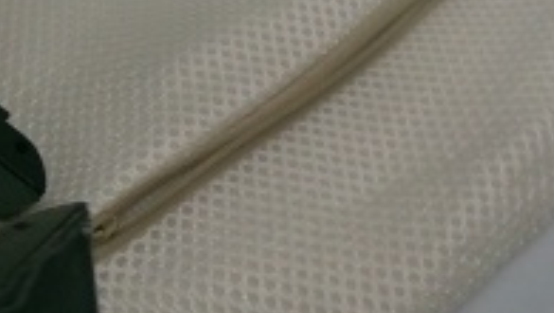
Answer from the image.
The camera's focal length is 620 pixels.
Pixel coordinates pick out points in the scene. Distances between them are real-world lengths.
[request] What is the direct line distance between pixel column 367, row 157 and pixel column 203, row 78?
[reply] 2.0 in
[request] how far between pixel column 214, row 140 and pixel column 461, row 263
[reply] 2.7 in
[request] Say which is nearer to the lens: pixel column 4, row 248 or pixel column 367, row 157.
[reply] Pixel column 4, row 248
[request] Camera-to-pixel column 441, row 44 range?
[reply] 7.3 in
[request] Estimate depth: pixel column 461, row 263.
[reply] 5.8 in
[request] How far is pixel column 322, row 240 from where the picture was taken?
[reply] 5.9 in
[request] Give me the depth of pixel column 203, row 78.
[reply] 6.9 in
